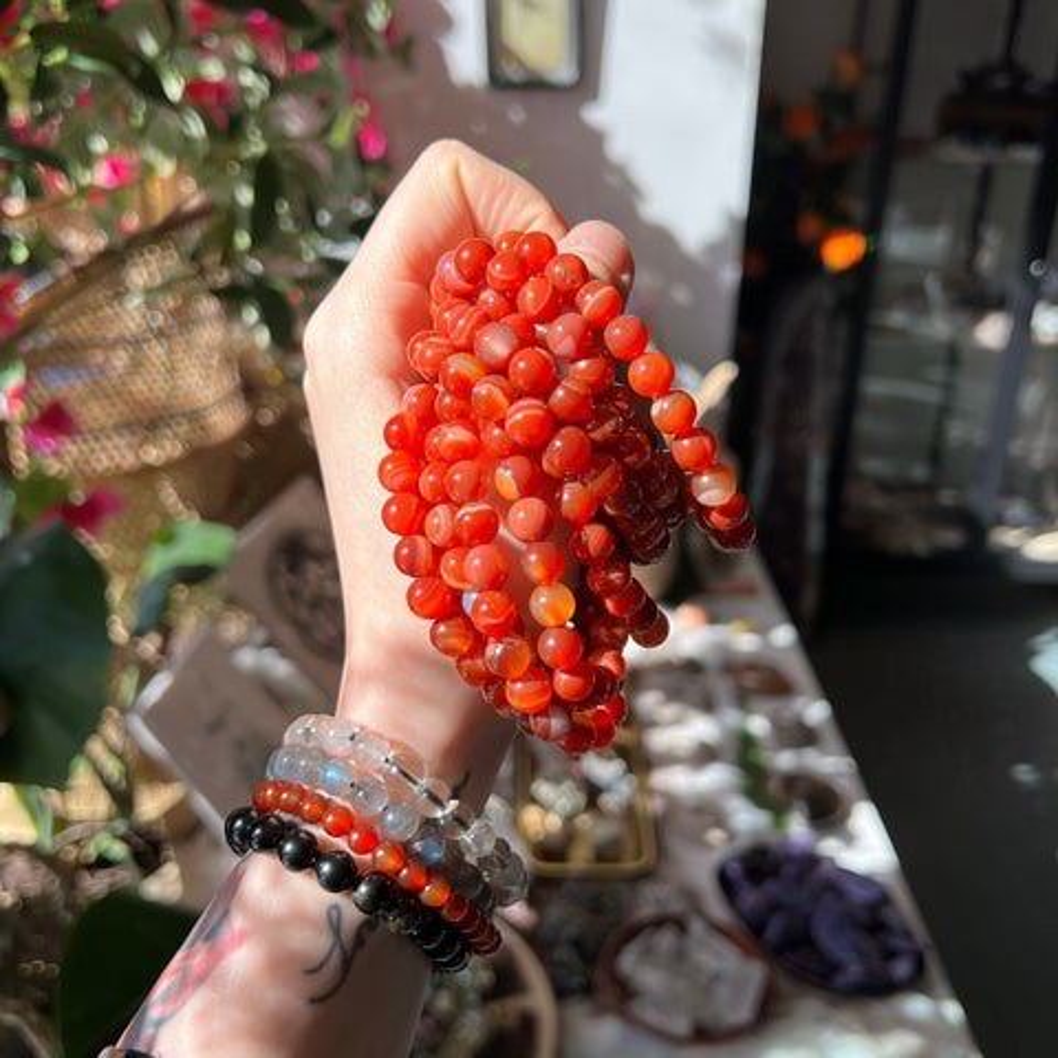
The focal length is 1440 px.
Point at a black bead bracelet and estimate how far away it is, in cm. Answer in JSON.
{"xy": [349, 882], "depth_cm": 33.2}
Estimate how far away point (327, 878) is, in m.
0.329
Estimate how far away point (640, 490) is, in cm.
33.7
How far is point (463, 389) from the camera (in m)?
0.329
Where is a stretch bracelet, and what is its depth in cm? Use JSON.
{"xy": [378, 787], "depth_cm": 33.6}
